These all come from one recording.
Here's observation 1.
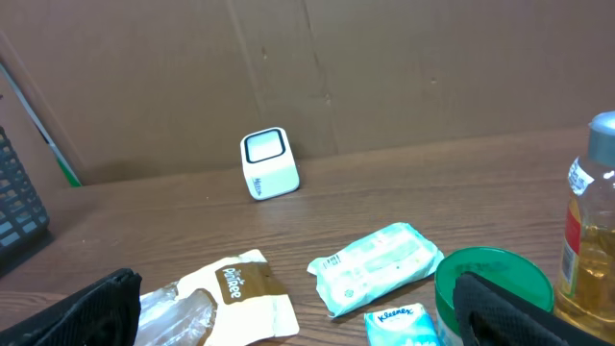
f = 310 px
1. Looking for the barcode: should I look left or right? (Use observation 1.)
Right
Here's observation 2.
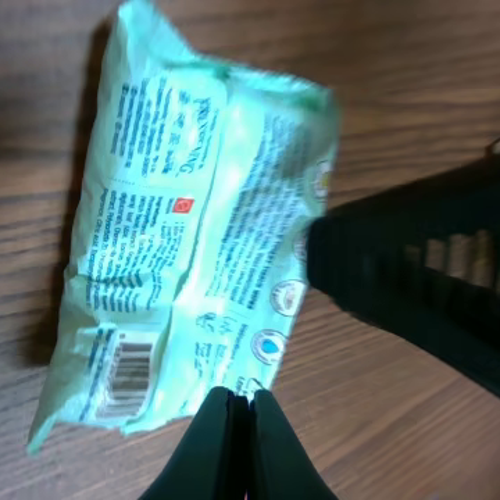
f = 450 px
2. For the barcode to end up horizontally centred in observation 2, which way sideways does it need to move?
Right
